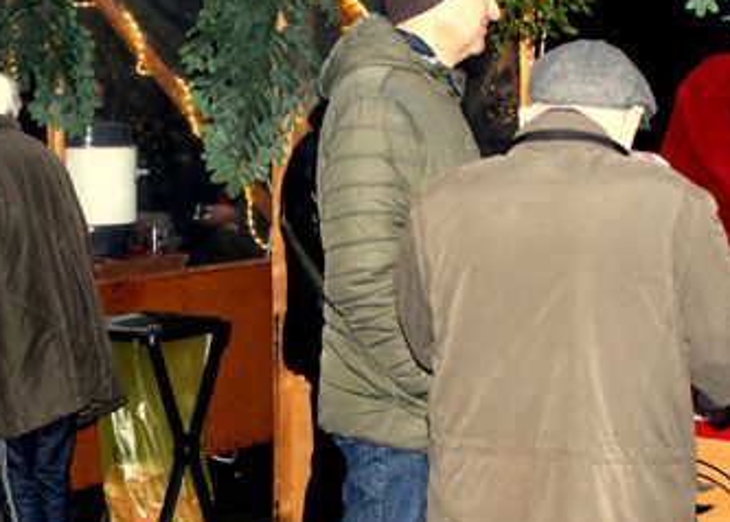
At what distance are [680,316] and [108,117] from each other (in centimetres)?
496

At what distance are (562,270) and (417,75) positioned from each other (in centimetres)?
82

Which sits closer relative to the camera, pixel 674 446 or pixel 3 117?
pixel 674 446

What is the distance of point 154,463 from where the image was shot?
6315mm

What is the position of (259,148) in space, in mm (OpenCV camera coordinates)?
(-365, -392, 5726)

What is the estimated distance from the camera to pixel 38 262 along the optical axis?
525 centimetres

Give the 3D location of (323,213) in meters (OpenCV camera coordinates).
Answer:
(-0.09, -0.10, 3.57)

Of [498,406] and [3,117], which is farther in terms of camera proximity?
[3,117]

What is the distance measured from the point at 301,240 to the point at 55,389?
1667 millimetres

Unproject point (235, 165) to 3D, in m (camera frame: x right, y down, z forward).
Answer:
(-0.45, -0.33, 5.78)

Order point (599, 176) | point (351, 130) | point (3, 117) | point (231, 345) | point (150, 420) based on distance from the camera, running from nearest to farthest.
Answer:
point (599, 176)
point (351, 130)
point (3, 117)
point (150, 420)
point (231, 345)

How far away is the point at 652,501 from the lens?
2.91 meters

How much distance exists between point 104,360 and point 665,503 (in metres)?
2.87

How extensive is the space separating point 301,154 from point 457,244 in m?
1.00

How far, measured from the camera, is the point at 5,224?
17.0ft

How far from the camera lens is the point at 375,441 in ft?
11.6

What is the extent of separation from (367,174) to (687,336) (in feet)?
2.63

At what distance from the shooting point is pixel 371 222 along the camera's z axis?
3423 mm

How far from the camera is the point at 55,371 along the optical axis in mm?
5252

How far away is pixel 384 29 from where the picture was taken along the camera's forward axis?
11.8 feet

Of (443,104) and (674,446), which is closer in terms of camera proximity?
(674,446)

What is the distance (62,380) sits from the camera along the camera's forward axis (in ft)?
17.3

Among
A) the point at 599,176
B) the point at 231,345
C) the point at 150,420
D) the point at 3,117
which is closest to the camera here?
the point at 599,176
